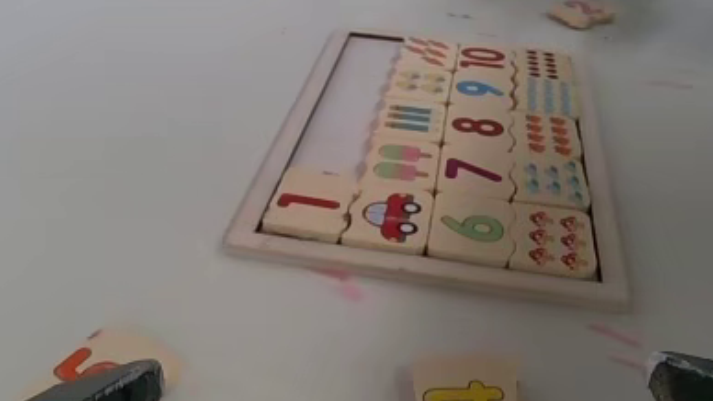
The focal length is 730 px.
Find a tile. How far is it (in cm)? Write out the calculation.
Position in the image: (469, 225)
Edge pixels: (432, 222), (510, 235)
Apparent size = √((510 − 432)² + (235 − 222)²) = 79 px
Actual size ≈ 2.7 cm
Depth = focal length × actual size / apparent size = 730 × 2.7 / 79 = 24.9 cm
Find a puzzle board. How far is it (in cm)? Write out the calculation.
Position in the image: (436, 160)
Edge pixels: (278, 137), (609, 183)
Apparent size = √((609 − 278)² + (183 − 137)²) = 334 px
Actual size ≈ 13.4 cm
Depth = focal length × actual size / apparent size = 730 × 13.4 / 334 = 29.3 cm
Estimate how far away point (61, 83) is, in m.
0.33
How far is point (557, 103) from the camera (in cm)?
32.6
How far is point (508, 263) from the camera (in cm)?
23.8
